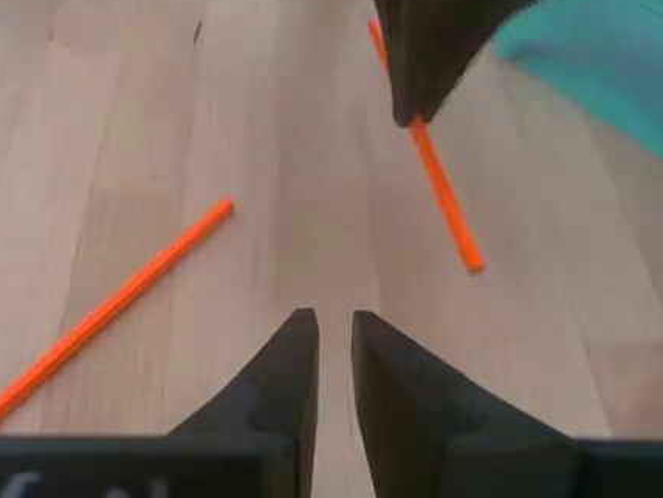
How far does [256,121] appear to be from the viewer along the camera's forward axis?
0.283m

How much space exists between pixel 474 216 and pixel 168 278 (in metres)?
0.158

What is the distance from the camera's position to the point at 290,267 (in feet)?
0.779

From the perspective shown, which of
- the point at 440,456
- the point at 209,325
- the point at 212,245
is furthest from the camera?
the point at 212,245

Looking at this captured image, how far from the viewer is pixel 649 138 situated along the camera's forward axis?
31.2 cm

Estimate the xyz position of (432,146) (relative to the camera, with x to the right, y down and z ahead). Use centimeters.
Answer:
(5.7, -5.8, 29.0)

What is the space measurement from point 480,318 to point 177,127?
18.6 centimetres

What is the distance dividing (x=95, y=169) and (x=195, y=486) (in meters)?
0.252

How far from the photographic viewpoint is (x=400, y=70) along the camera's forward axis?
226 millimetres

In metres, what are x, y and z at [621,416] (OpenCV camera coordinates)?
(0.123, 0.071, 0.222)

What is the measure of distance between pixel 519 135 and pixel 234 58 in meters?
0.178

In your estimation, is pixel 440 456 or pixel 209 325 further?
pixel 209 325

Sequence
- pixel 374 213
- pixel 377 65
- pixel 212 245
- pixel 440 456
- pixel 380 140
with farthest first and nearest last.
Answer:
pixel 377 65
pixel 380 140
pixel 374 213
pixel 212 245
pixel 440 456

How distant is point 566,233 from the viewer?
0.889 ft

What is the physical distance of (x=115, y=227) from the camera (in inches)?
9.28

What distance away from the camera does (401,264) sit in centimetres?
24.7

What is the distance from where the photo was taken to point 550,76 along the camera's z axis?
0.330 m

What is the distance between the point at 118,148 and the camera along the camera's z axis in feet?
0.855

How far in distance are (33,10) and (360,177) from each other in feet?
0.785

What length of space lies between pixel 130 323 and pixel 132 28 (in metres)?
0.202

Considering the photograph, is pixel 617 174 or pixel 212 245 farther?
pixel 617 174

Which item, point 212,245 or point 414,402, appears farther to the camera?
point 212,245

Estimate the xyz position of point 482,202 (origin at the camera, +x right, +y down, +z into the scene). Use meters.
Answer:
(0.080, -0.025, 0.275)
